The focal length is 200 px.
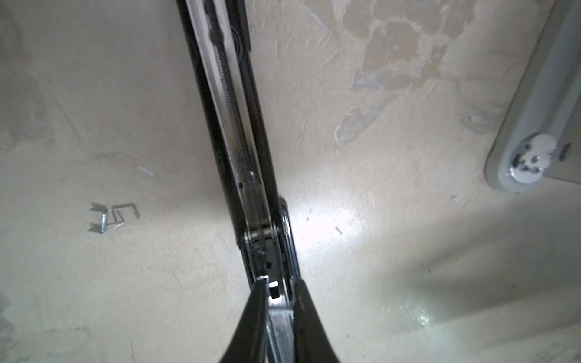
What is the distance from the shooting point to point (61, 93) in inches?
3.85

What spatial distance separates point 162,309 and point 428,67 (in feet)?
0.698

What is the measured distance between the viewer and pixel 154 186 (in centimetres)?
11.4

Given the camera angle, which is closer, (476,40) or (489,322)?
(476,40)

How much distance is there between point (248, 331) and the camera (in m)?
0.061

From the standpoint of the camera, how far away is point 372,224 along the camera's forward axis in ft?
0.433

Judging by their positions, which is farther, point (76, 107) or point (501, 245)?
point (501, 245)

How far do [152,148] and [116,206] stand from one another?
3.9cm

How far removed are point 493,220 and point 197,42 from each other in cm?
20.7

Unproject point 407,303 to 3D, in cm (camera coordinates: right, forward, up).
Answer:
(9.8, 15.4, -9.1)

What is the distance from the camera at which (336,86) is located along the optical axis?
107 millimetres

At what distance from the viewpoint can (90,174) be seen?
0.109 metres

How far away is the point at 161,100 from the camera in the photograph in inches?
4.03

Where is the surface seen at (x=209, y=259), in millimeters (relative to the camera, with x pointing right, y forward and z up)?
(-44, 129, -50)

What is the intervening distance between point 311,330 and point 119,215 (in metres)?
0.117

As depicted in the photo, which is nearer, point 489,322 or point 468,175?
point 468,175

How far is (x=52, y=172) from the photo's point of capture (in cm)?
10.7
